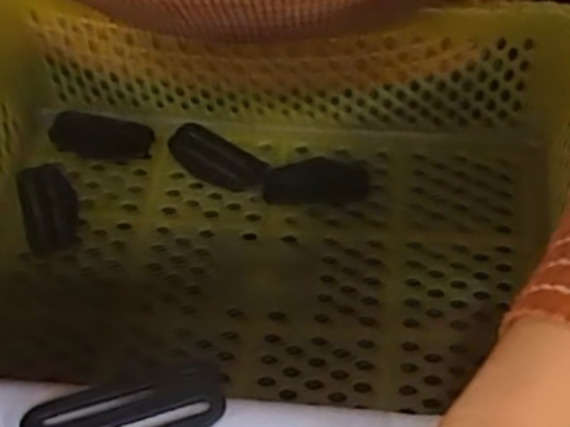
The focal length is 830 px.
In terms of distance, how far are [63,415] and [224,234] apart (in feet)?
0.73

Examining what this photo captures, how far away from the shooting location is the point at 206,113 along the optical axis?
50.8 cm

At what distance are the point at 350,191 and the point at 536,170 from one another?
10.9cm

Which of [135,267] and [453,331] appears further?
[135,267]

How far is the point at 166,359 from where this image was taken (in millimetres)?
425

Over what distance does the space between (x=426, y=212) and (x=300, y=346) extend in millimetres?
109

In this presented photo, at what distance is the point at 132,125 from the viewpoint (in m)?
0.52

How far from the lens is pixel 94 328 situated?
43.9cm

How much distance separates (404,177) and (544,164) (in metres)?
0.08

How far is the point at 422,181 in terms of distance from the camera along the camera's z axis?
477 millimetres

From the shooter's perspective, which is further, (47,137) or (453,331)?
(47,137)

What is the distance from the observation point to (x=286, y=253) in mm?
460

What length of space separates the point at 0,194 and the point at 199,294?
0.435 ft

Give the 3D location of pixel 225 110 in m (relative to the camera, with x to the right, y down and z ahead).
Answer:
(-0.034, -0.061, 0.503)

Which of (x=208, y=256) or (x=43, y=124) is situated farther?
(x=43, y=124)

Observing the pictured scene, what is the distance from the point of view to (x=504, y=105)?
47.3 centimetres

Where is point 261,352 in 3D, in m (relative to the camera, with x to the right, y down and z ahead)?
(-0.011, 0.071, 0.423)

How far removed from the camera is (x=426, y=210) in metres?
0.47

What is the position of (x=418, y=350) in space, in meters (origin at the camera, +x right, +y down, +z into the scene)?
(0.068, 0.070, 0.412)

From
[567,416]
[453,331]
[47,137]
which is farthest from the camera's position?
[47,137]

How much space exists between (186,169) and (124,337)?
0.11 metres

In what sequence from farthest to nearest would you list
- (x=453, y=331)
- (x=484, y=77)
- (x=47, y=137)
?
1. (x=47, y=137)
2. (x=484, y=77)
3. (x=453, y=331)

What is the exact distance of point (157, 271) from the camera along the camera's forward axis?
0.46m
